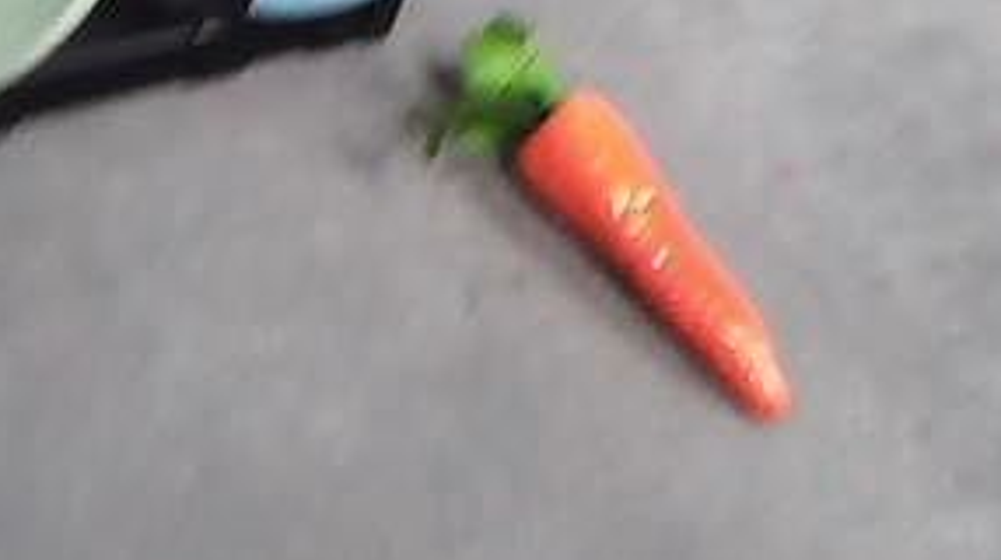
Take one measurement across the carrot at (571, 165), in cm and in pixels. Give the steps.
Actual size ≈ 14.3 cm
Endpoints: (461, 75), (761, 321)
Size in pixels = √((761 - 461)² + (321 - 75)²) = 388 px
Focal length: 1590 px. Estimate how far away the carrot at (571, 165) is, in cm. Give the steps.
Depth = focal length × actual size / size in pixels = 1590 × 14.3 / 388 = 58.6 cm
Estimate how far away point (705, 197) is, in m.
0.635
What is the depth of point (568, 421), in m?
0.529
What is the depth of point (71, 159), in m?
0.538
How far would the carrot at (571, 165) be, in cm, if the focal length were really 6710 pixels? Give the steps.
Depth = focal length × actual size / size in pixels = 6710 × 14.3 / 388 = 247.3 cm
